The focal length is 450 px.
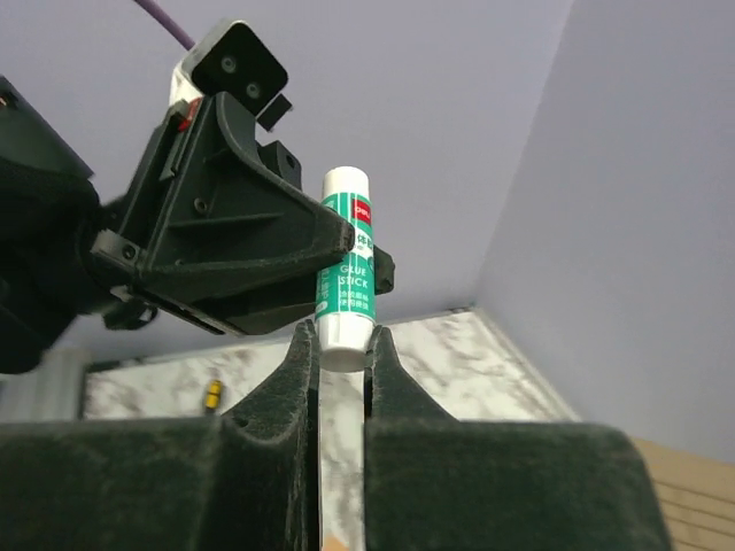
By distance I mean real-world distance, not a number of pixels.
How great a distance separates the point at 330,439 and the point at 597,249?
2.323 ft

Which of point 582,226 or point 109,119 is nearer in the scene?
point 109,119

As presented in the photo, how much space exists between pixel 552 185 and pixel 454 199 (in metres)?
0.17

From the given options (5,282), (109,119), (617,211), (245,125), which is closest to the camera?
(245,125)

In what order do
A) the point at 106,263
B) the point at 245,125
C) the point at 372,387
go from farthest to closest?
the point at 245,125, the point at 106,263, the point at 372,387

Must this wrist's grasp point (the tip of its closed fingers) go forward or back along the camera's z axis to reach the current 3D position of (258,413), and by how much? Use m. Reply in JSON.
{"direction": "back", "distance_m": 0.069}

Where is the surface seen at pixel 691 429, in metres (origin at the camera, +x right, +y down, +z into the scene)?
(0.434, 0.204, 0.601)

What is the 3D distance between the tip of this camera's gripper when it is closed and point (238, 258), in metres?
0.05

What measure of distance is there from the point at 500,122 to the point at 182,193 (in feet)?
2.24

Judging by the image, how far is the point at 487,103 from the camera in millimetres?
724

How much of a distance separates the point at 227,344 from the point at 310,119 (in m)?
0.41

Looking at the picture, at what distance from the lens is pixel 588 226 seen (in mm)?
713

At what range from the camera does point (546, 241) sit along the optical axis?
79.9 cm

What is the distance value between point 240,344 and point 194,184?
0.64 metres

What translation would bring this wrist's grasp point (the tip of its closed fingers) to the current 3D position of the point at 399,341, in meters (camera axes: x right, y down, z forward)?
(0.058, 0.098, 0.694)

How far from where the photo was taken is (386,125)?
2.217 ft

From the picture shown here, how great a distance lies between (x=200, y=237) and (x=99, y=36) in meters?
0.45

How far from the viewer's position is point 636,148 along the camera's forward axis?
0.62 meters

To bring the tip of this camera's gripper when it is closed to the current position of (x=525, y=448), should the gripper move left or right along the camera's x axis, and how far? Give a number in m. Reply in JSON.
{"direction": "right", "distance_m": 0.017}

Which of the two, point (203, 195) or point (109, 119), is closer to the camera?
point (203, 195)

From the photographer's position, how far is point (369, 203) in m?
0.16

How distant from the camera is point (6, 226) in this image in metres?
0.21

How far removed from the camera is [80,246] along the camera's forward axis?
8.69 inches

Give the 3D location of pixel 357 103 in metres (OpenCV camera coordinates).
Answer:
(-0.019, -0.249, 0.638)

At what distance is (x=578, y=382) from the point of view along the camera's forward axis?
76.7 centimetres

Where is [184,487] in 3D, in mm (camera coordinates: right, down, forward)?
(-15, 17, 36)

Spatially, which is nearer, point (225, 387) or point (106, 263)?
point (106, 263)
